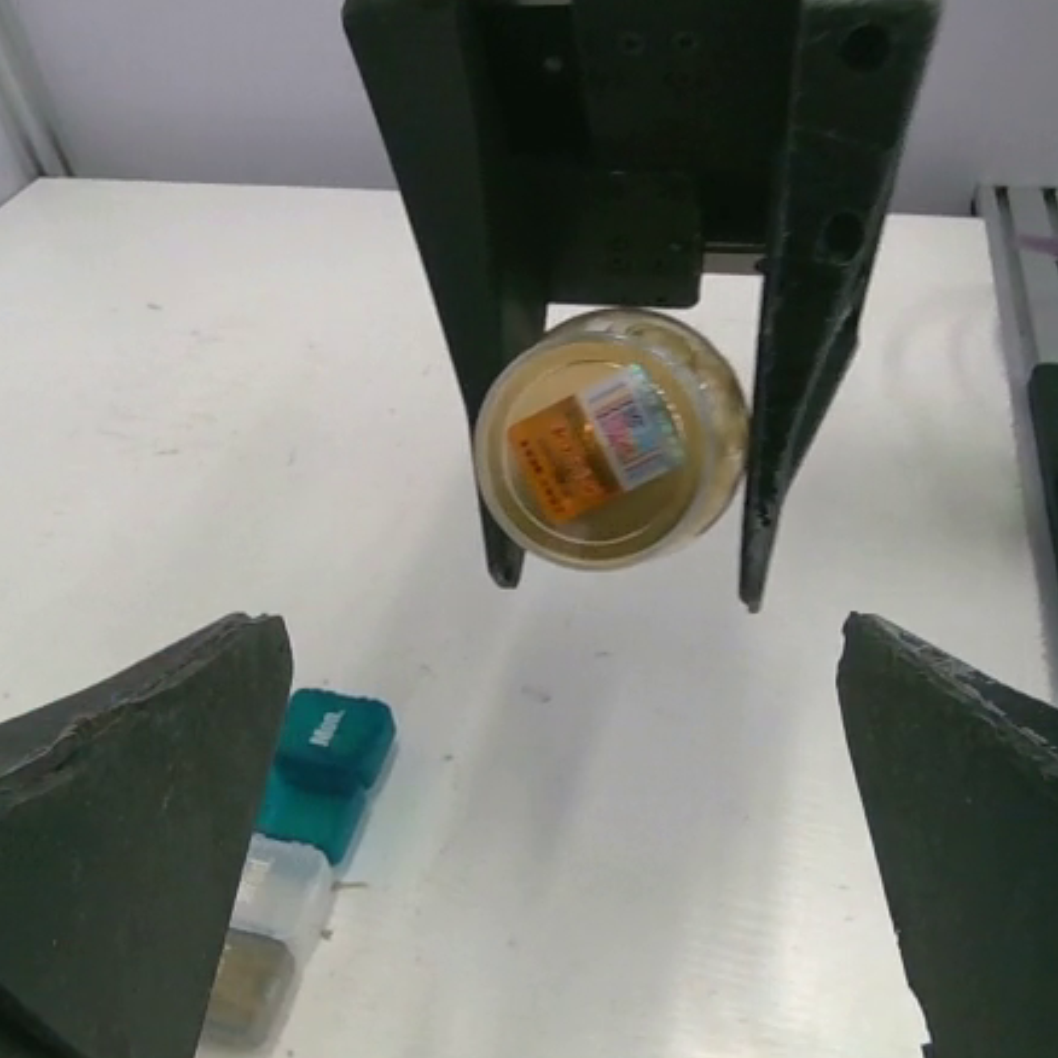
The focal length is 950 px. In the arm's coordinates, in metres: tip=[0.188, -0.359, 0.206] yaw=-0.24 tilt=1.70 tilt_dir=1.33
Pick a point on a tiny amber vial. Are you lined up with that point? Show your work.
Tiny amber vial: at (612, 436)
Going straight down, the gripper lands at: (611, 1052)
Offset right in the image ≈ 0.010 m
Offset up in the image ≈ 0.025 m
Image right, in the arm's axes = (cos(yaw), sin(yaw)) = (cos(-0.24), sin(-0.24)) = (0.971, -0.238)
Image up, in the arm's axes = (-sin(yaw), cos(yaw)) = (0.238, 0.971)
Move = offset right × image right + offset up × image up = 0.010 × (0.971, -0.238) + 0.025 × (0.238, 0.971) = (0.016, 0.022) m
Target = tip + move = (0.188, -0.359) + (0.016, 0.022) = (0.204, -0.337) m
Distance to move = √(0.016² + 0.022²) = 0.027 m
Lined up (within 0.02 m)? 0.027 ≥ 0.02, so no
